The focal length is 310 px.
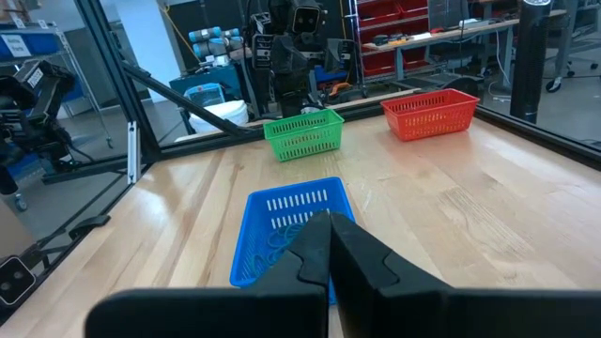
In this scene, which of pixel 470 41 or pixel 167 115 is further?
pixel 167 115

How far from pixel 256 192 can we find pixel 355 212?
0.13 metres

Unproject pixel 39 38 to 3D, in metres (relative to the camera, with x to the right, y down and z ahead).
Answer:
(-3.012, -1.519, 3.476)

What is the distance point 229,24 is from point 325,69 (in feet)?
11.60

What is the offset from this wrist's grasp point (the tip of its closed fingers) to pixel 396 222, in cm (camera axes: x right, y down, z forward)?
(10.3, 4.4, 25.4)

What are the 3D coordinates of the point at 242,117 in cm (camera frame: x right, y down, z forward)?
(-44.8, -39.7, 232.5)

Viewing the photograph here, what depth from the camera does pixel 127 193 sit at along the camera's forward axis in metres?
0.60

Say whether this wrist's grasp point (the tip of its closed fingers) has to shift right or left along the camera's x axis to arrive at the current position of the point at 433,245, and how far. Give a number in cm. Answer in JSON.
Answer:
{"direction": "right", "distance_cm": 12.8}

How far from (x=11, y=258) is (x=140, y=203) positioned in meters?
0.20

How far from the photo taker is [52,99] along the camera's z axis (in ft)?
2.19

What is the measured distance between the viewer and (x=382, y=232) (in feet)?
1.16

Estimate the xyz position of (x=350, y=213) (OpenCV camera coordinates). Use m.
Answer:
(0.048, 0.043, 0.299)

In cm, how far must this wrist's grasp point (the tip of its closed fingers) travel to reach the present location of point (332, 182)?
26.0

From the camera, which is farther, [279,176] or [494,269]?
[279,176]

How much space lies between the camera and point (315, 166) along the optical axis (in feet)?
1.80

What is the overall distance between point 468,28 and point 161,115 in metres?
4.27

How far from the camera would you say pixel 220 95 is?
2.54 m

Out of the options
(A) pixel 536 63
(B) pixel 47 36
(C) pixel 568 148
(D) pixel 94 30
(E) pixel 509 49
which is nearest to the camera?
(C) pixel 568 148

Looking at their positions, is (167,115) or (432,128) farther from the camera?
(167,115)

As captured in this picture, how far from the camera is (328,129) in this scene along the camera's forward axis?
1.875 feet

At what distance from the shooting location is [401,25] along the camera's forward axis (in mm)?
3583

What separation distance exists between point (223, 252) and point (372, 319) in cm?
34.1

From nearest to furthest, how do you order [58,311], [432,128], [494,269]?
[494,269], [58,311], [432,128]

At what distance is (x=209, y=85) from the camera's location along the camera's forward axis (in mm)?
2516

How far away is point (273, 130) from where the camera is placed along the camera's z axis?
656mm

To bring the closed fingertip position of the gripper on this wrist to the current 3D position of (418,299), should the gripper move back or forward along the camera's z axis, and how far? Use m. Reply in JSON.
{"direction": "back", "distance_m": 0.065}

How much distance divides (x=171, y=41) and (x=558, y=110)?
4919 millimetres
